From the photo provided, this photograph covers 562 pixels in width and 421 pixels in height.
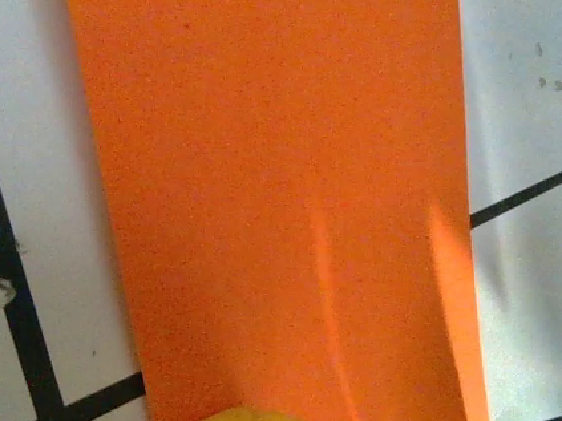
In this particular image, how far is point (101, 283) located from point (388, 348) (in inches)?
2.80

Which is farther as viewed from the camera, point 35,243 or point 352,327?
point 352,327

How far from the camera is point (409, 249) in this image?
0.125 m

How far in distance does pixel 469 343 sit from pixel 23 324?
11.6 centimetres

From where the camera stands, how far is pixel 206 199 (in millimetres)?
87

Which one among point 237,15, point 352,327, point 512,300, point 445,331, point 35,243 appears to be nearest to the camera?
point 35,243

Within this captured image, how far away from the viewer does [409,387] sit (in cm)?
12.6

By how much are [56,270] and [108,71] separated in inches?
1.17

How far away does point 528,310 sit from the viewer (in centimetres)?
16.7

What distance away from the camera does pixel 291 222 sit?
10.0cm

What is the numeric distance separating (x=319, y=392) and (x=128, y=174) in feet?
0.194

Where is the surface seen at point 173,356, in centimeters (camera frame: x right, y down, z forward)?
(-1.7, 2.4, 8.3)

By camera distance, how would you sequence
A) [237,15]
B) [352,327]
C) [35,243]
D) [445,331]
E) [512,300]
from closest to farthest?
[35,243]
[237,15]
[352,327]
[445,331]
[512,300]

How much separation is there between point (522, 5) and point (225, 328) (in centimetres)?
13.4

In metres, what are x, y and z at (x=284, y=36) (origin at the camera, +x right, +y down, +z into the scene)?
(0.001, -0.032, 0.099)

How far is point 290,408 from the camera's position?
0.328 feet

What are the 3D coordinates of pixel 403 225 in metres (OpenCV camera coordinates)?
(0.028, 0.004, 0.124)

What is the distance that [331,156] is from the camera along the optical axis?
0.107m

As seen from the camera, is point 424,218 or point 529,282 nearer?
point 424,218

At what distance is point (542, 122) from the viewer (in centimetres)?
17.2

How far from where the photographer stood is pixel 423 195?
129 millimetres

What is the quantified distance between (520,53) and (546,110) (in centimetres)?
2.4

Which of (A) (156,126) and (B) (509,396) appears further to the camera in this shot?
(B) (509,396)
